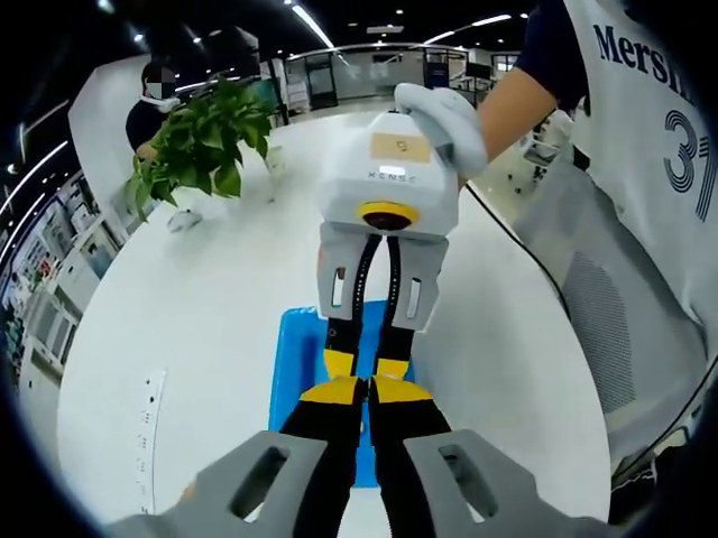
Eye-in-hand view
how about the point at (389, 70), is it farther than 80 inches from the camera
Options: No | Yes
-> Yes
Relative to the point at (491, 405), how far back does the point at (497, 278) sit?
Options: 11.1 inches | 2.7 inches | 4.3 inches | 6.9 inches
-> 4.3 inches
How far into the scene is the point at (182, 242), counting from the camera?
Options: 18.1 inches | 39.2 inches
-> 18.1 inches
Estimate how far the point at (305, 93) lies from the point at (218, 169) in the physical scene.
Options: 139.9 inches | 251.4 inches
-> 251.4 inches
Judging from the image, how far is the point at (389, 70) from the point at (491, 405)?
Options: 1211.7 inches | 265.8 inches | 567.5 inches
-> 265.8 inches
